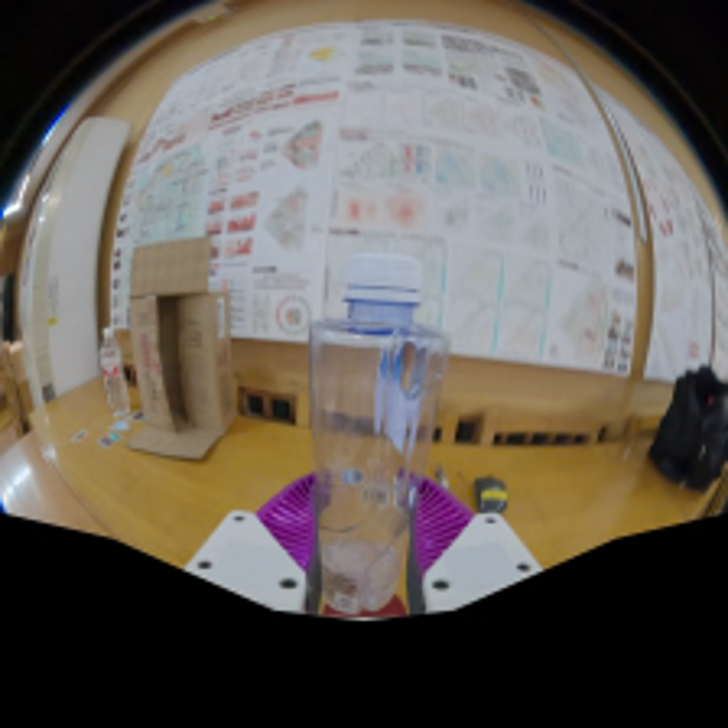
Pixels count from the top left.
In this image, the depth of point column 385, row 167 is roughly 0.505 m.
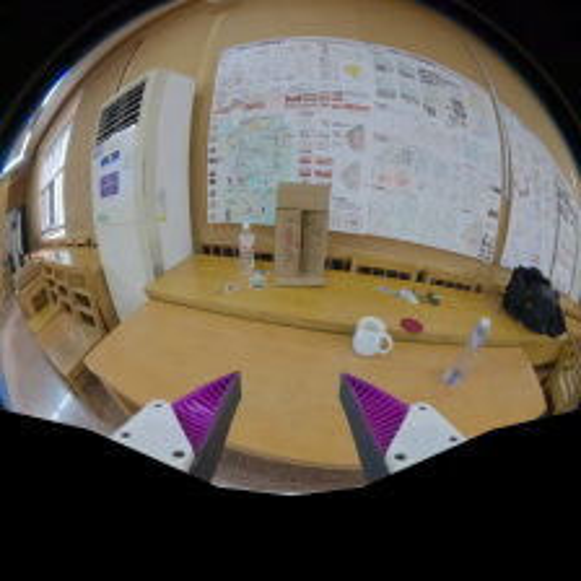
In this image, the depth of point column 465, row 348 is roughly 0.469 m.
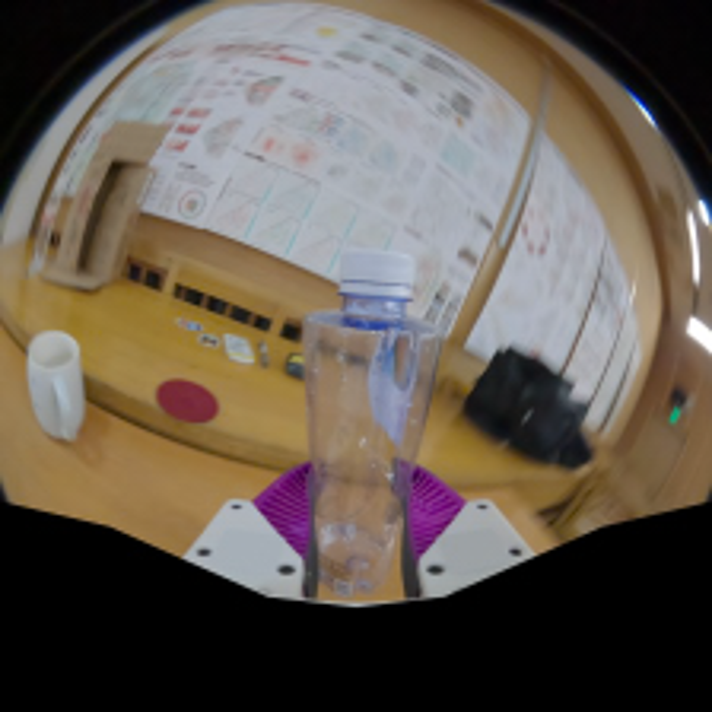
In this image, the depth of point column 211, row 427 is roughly 0.293 m.
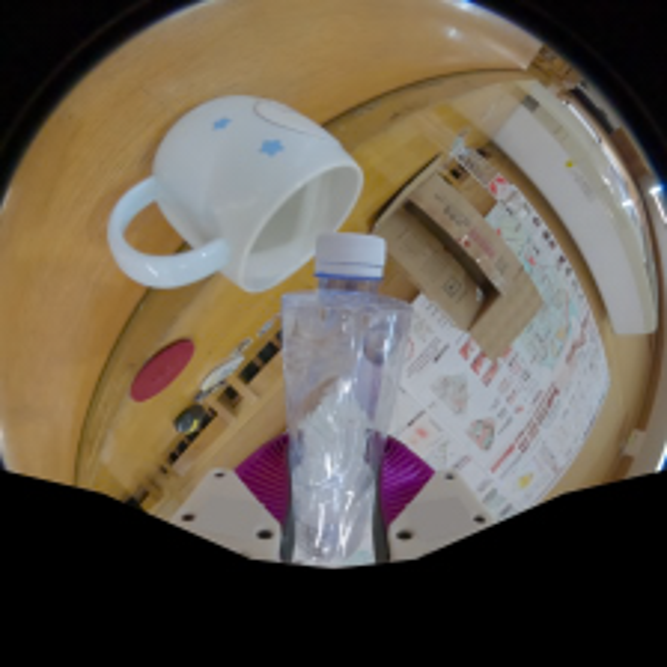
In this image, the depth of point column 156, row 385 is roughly 0.220 m.
